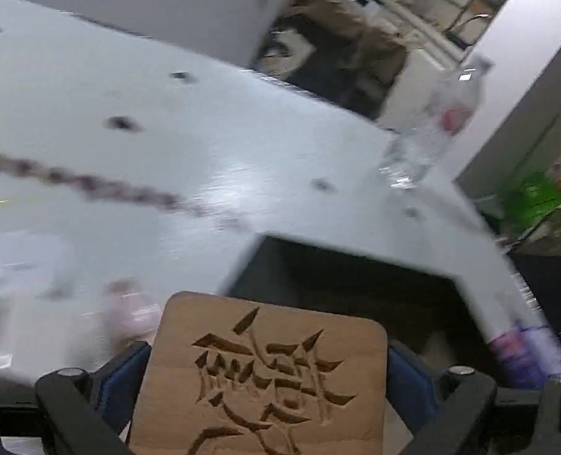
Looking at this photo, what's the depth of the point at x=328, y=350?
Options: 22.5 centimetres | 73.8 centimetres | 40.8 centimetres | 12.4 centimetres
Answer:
12.4 centimetres
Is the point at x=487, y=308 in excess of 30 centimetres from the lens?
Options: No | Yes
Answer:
Yes
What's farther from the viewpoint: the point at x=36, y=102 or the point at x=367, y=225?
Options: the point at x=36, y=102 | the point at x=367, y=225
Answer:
the point at x=367, y=225
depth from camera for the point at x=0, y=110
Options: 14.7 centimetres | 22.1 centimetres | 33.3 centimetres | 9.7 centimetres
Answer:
33.3 centimetres
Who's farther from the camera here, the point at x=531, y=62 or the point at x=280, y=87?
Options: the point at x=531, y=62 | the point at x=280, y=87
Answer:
the point at x=531, y=62
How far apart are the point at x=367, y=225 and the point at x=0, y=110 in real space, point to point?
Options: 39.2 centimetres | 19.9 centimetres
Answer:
39.2 centimetres
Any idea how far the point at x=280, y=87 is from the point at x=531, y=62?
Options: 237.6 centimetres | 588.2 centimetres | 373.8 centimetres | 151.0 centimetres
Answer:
151.0 centimetres
